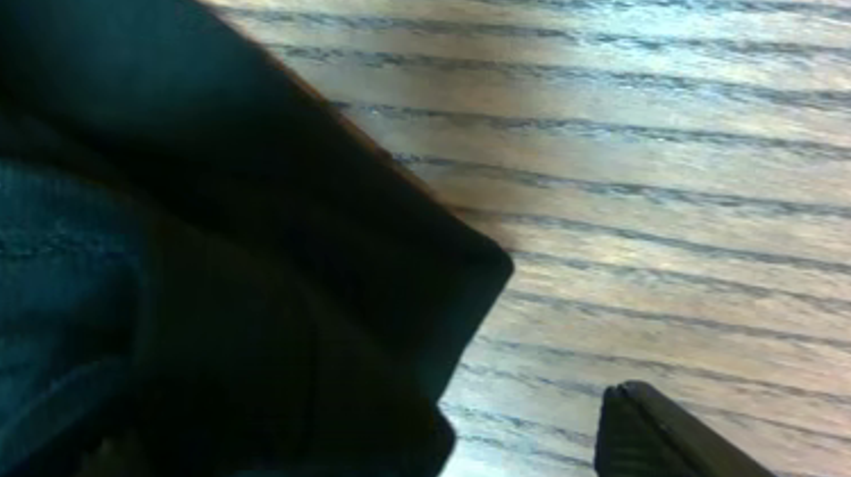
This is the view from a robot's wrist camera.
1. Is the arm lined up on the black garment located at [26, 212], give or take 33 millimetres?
No.
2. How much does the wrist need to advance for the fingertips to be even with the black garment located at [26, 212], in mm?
37 millimetres from the fingertips.
